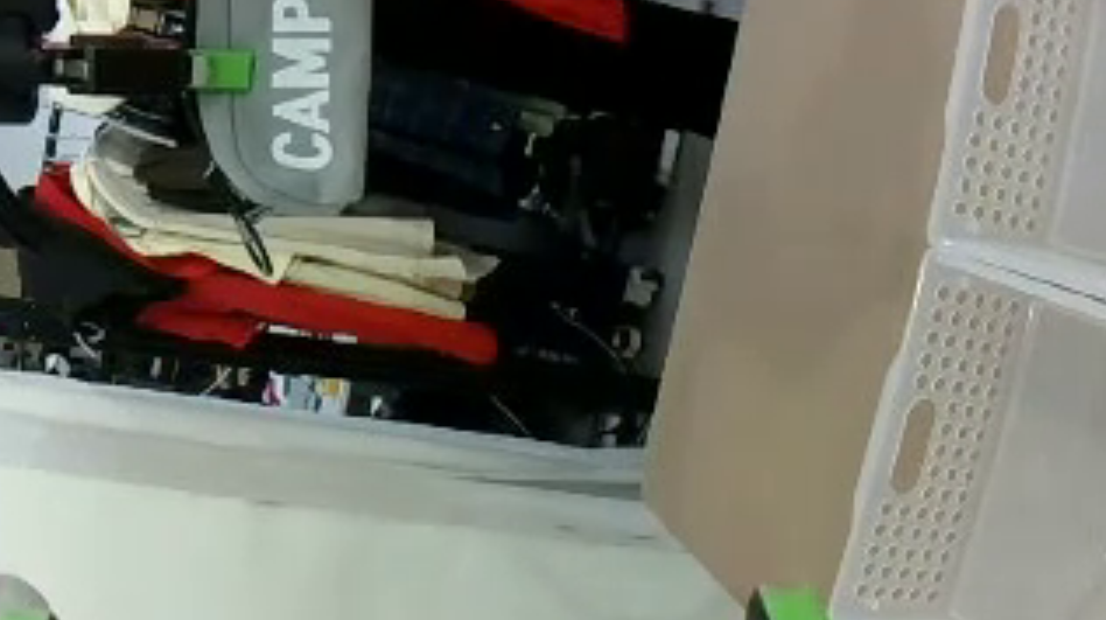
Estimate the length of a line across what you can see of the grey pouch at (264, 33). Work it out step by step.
Actual size ≈ 10.1 cm
Endpoints: (194, 33), (369, 33)
Size in the image = 369 - 194 = 175 px
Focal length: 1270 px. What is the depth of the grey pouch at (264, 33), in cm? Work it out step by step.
Depth = focal length * actual size / size in the image = 1270 * 10.1 / 175 = 73.3 cm
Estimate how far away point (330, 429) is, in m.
2.38
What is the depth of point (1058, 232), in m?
0.61
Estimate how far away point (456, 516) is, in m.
2.07
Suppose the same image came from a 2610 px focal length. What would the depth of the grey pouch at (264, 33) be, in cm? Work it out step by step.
Depth = focal length * actual size / size in the image = 2610 * 10.1 / 175 = 150.6 cm
